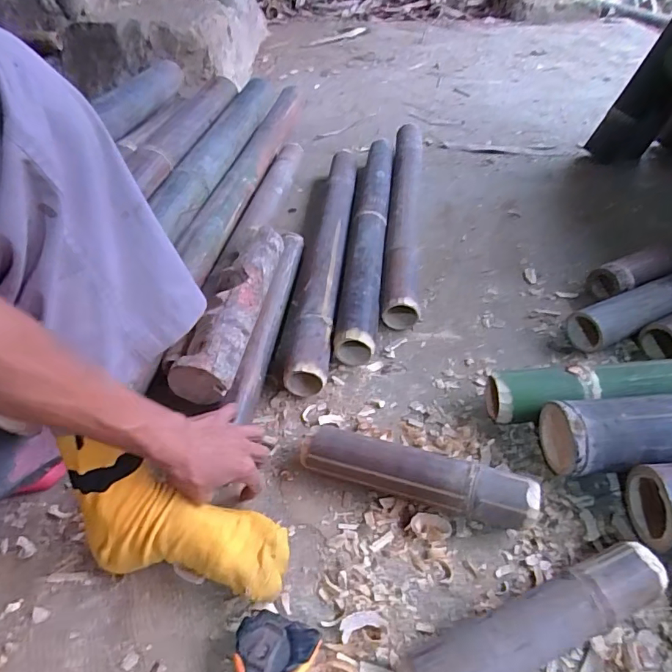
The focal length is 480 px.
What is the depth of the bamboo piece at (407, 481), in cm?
52.3
